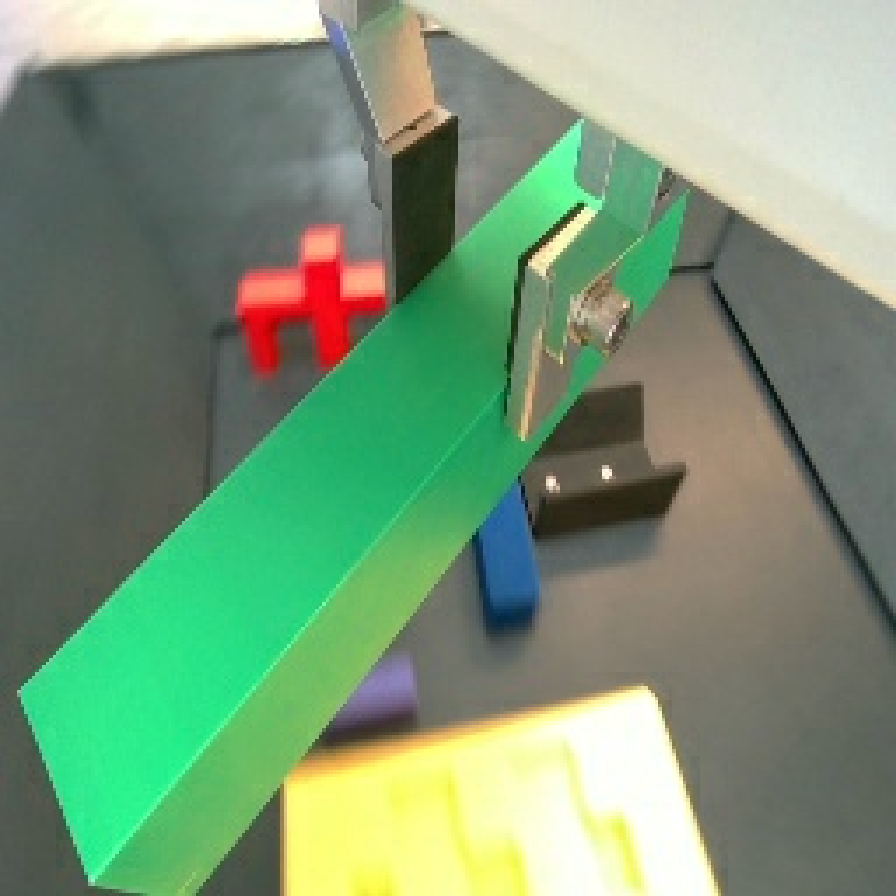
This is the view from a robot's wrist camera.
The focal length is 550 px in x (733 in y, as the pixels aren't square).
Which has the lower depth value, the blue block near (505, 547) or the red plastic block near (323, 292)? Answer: Looking at the blue block near (505, 547) and the red plastic block near (323, 292), the camera sits closer to the blue block.
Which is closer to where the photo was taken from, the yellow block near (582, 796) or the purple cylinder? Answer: Measured from the camera, the closer of the yellow block near (582, 796) and the purple cylinder is the yellow block.
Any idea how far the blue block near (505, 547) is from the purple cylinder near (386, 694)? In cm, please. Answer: As the crow flies, the blue block near (505, 547) to the purple cylinder near (386, 694) is 11.8 centimetres.
